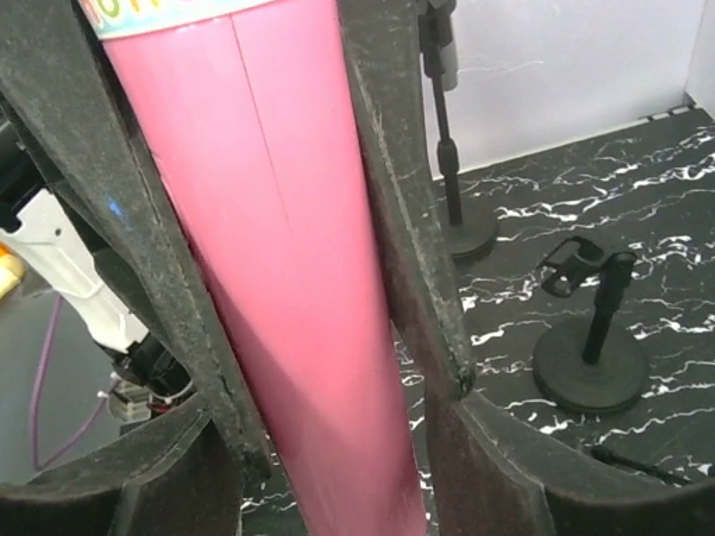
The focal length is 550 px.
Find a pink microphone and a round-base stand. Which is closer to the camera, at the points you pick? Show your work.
Pink microphone: at (224, 49), depth ≈ 7.3 cm
Round-base stand: at (609, 387), depth ≈ 55.3 cm
Comparison: 7.3 < 55.3
Answer: pink microphone
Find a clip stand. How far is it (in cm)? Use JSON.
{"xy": [590, 367], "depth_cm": 56.9}
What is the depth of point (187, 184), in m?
0.082
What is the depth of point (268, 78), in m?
0.076
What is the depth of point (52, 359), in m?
0.799
